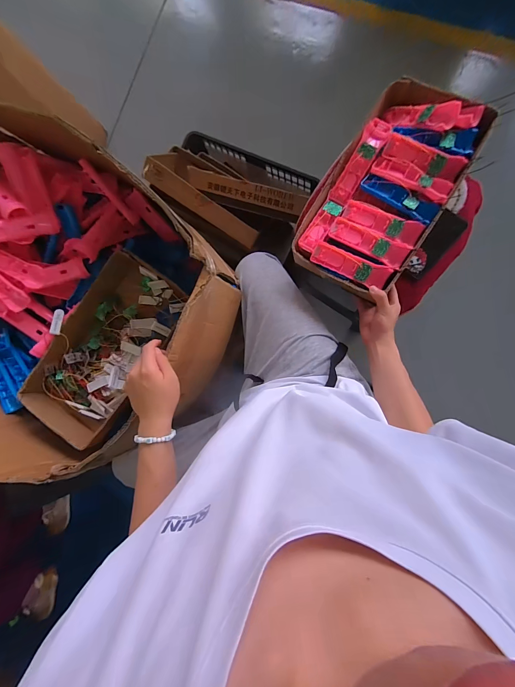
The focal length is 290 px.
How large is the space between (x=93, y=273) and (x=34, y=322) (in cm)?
19.4

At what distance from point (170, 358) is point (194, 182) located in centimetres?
68.4

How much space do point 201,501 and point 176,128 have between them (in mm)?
2021

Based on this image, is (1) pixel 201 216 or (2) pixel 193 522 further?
(1) pixel 201 216

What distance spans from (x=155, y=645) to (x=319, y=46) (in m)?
1.957

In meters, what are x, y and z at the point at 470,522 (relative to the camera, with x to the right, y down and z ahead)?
(0.137, 0.115, 0.184)

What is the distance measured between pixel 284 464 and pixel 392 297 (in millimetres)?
471

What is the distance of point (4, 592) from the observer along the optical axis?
1.183 m

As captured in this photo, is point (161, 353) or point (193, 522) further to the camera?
point (161, 353)

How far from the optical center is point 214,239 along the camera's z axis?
1039 millimetres

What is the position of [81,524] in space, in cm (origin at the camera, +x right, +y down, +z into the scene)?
(-88.0, 90.0, 143.2)

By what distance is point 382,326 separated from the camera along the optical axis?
0.555 meters

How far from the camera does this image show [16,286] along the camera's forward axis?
0.655 metres

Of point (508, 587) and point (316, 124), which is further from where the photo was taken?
point (316, 124)

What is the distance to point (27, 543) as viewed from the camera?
1248mm

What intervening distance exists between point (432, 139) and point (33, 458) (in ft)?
3.580

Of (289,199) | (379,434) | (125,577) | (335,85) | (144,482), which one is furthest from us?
(335,85)

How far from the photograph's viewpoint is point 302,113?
1.987 metres

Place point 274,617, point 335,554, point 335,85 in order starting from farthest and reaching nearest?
1. point 335,85
2. point 335,554
3. point 274,617

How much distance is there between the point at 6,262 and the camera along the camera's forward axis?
2.145 feet

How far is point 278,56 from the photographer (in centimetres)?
146.5

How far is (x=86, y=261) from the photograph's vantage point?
2.205 ft

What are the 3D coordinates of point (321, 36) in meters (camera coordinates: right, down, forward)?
(0.289, -1.382, 1.291)
